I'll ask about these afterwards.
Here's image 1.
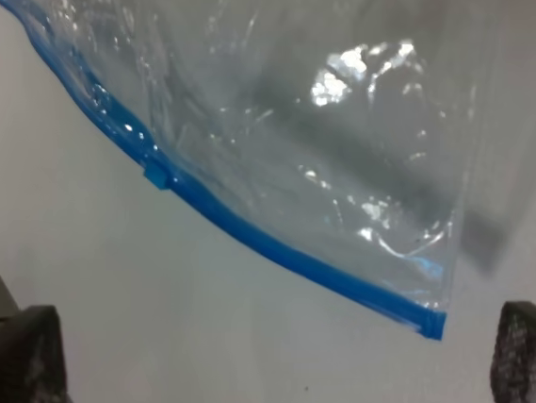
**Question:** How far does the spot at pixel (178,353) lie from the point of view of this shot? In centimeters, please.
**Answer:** 26.9

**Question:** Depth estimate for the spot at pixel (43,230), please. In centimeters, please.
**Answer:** 34.1

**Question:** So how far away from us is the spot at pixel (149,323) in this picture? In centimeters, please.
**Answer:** 28.2

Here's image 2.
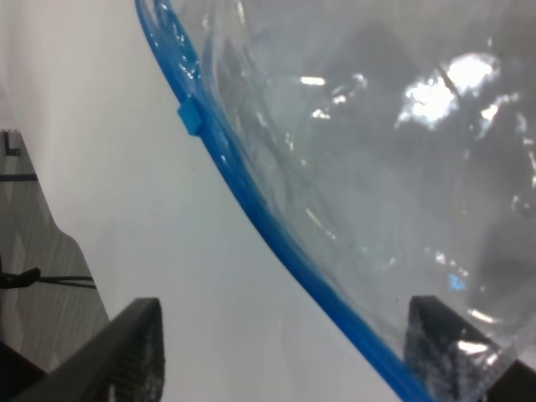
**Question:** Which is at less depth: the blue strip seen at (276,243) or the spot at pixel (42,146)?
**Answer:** blue strip seen at (276,243)

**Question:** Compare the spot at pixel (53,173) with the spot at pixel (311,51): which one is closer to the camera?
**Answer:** spot at pixel (311,51)

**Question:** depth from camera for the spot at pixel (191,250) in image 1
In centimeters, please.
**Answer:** 25.9

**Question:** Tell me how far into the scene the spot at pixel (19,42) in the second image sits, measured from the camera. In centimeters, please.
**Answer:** 42.5

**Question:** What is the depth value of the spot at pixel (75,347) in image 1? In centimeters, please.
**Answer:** 32.9

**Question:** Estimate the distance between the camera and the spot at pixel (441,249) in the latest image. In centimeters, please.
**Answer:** 15.5

